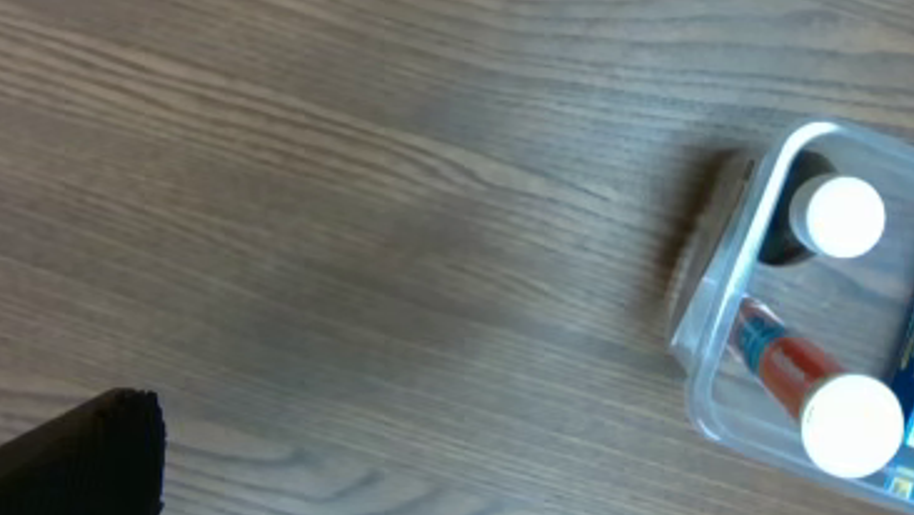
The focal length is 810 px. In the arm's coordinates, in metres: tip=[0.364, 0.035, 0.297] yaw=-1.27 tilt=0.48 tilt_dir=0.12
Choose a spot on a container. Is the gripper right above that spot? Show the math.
Container: pixel (840, 298)
Going straight down, the gripper lands at: (487, 230)
Offset right in the picture ≈ 0.179 m
Offset up in the picture ≈ -0.035 m
Picture right, in the arm's axes = (cos(yaw), sin(yaw)) = (cos(-1.27), sin(-1.27)) = (0.296, -0.955)
Picture up, in the arm's axes = (-sin(yaw), cos(yaw)) = (0.955, 0.296)
Move = offset right × picture right + offset up × picture up = 0.179 × (0.296, -0.955) + (-0.035) × (0.955, 0.296) = (0.020, -0.181) m
Goal = tip + move = (0.364, 0.035) + (0.020, -0.181) = (0.384, -0.146) m
Distance to move = √(0.020² + (-0.181)²) = 0.182 m
Lined up (within 0.02 m)? 0.182 ≥ 0.02, so no
